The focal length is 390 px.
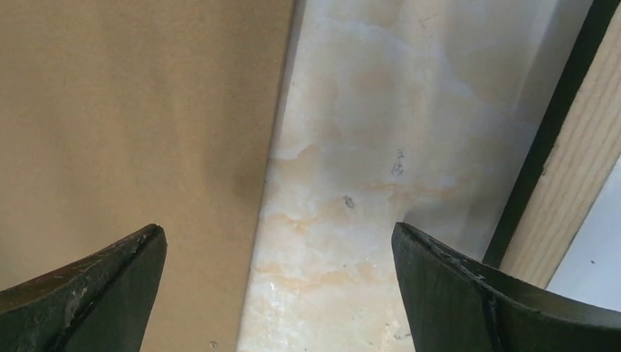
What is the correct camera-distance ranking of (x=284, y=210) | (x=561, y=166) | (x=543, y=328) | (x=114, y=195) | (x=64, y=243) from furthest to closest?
(x=64, y=243) > (x=114, y=195) > (x=284, y=210) > (x=561, y=166) > (x=543, y=328)

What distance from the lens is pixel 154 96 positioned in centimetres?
16.3

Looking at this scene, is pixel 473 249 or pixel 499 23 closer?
pixel 499 23

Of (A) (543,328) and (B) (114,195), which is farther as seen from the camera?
(B) (114,195)

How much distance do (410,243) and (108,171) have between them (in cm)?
15.2

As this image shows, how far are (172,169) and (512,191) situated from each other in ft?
0.454

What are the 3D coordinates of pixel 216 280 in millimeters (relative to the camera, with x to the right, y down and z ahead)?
(-49, 54, 199)

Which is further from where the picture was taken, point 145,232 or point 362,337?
point 362,337

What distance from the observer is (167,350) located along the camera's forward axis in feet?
0.805

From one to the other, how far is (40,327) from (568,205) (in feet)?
0.440

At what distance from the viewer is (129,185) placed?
0.629 feet

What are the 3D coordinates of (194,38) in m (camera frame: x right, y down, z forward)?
(-0.044, -0.052, 0.146)

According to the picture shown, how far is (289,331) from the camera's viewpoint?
0.656 ft

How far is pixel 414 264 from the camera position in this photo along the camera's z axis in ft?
0.415

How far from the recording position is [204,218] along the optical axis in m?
0.184

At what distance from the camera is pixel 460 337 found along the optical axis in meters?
0.094

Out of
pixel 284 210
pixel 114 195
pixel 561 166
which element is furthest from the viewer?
pixel 114 195

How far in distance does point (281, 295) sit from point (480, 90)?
0.127 metres

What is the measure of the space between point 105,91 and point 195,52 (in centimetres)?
5.5

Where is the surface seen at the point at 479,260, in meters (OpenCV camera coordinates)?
(0.062, 0.031, 0.148)

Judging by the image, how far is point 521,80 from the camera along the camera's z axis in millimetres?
118

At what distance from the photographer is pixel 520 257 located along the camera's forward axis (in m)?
0.130

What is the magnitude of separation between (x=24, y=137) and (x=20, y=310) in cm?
18.0
